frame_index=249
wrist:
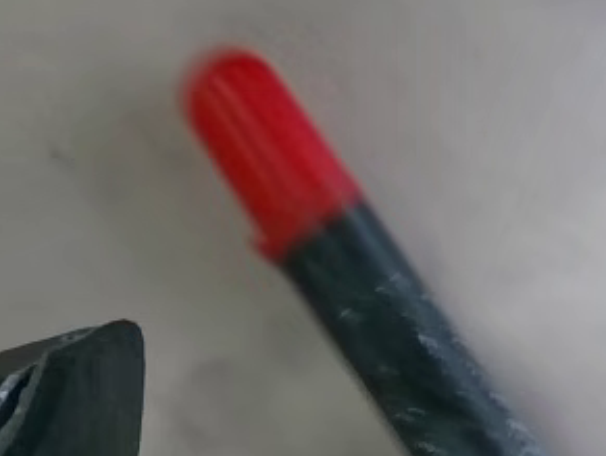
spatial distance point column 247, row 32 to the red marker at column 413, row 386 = 0.060 m
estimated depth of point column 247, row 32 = 0.129 m
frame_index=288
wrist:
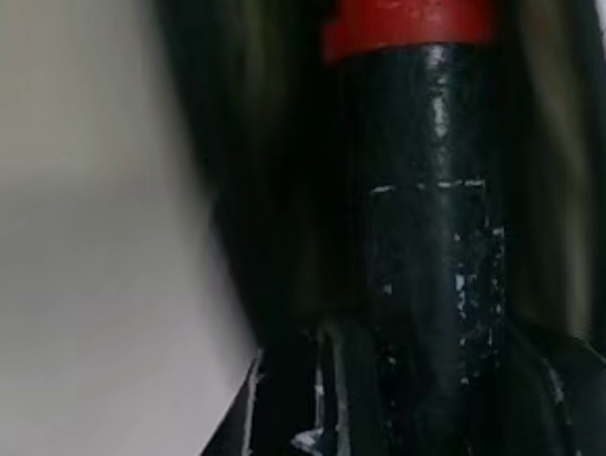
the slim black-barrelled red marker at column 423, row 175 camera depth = 0.088 m
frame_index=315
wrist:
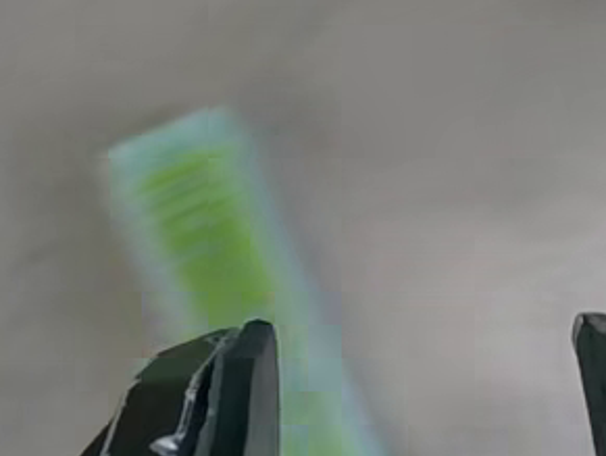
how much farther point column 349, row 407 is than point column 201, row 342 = 0.048 m
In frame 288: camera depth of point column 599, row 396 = 0.076 m
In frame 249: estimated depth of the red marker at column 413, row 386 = 0.118 m
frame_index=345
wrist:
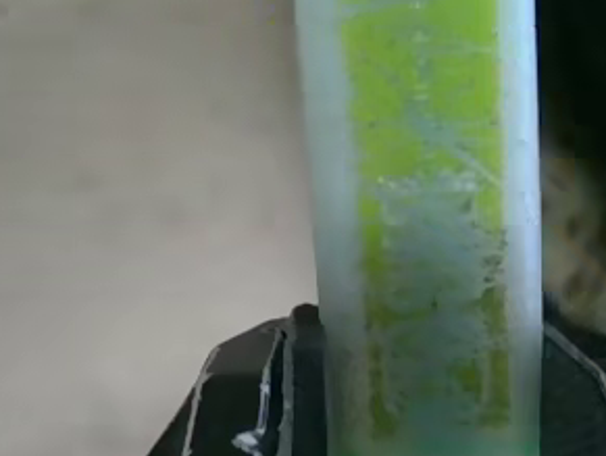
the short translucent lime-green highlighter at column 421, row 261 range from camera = 0.084 m
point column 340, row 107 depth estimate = 0.083 m
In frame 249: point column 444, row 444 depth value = 0.117 m
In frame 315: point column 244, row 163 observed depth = 0.137 m
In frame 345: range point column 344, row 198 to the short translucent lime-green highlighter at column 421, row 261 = 0.010 m
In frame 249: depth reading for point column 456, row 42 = 0.135 m
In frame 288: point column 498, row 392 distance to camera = 0.088 m
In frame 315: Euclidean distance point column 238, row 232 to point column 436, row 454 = 0.048 m
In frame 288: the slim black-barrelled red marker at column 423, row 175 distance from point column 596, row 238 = 0.023 m
